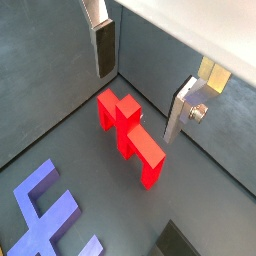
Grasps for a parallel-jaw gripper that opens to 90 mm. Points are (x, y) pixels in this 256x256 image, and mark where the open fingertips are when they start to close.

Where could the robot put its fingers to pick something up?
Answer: [[112, 129], [142, 114]]

